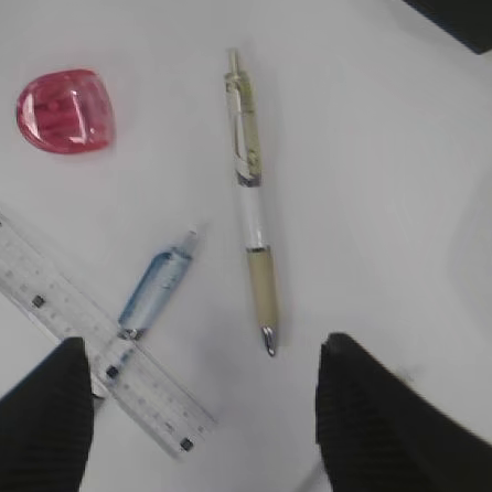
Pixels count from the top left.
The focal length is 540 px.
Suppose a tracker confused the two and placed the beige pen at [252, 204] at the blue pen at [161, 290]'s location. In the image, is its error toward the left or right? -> left
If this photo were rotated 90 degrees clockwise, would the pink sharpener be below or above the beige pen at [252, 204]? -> above
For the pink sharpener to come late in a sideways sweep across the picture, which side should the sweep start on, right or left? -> right
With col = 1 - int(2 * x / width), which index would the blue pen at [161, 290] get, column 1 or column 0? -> column 1
